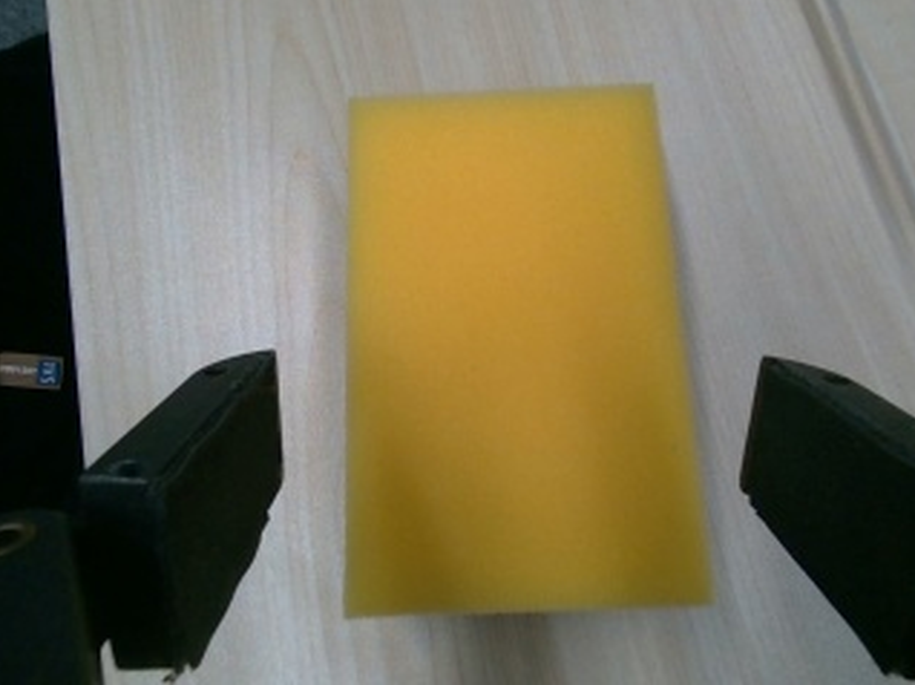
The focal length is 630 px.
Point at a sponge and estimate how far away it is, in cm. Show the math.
Location: (525, 490)
Edges: (504, 92), (528, 610)
Span in pixels = √((528 − 504)² + (610 − 92)²) = 519 px
Real span ≈ 10.7 cm
Depth = focal length × real span ÷ span in pixels = 630 × 10.7 ÷ 519 = 13.0 cm
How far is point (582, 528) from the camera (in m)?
0.12
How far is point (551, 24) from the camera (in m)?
0.18
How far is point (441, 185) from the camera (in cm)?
13.4
